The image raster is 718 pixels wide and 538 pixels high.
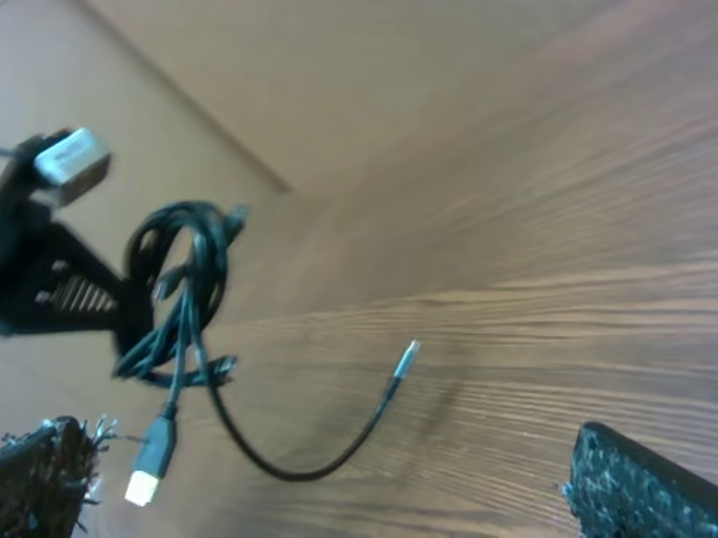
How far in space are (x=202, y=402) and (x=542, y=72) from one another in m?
0.630

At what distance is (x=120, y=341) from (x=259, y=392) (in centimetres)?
30.9

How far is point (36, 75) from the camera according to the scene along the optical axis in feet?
2.984

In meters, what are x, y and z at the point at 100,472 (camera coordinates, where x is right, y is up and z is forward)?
(-0.485, -0.383, 0.887)

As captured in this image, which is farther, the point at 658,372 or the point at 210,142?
the point at 210,142

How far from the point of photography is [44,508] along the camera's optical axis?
0.255ft

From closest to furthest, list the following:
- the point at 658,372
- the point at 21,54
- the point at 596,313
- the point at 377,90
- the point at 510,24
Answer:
the point at 658,372 < the point at 596,313 < the point at 510,24 < the point at 377,90 < the point at 21,54

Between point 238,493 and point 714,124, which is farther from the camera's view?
point 238,493

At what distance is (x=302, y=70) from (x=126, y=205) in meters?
0.464

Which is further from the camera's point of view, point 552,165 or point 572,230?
point 552,165

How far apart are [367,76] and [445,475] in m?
0.627

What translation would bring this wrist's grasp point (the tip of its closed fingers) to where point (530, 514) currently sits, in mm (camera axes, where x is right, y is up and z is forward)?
(93, -94, 161)

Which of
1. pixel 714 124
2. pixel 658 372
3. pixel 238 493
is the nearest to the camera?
pixel 658 372

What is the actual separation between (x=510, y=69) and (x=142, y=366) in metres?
0.565

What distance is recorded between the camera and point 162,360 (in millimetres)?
260

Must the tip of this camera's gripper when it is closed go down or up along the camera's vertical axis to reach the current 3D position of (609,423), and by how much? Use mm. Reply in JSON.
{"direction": "down", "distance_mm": 45}

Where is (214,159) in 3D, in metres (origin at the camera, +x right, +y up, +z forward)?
(-0.330, 0.251, 1.095)

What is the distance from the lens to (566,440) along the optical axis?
0.876 feet

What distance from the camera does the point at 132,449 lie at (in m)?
0.835

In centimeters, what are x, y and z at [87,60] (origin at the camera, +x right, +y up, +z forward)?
(-55.7, 42.8, 96.3)

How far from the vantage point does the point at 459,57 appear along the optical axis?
667mm

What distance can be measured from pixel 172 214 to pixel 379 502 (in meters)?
0.239

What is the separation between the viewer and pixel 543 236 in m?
0.380

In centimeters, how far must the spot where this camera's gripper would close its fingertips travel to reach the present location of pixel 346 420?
34.4

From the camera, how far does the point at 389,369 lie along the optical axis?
16.62 inches

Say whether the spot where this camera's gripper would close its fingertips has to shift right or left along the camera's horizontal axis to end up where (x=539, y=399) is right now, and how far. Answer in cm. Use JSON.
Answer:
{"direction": "right", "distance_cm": 11.2}

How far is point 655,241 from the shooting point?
303 millimetres
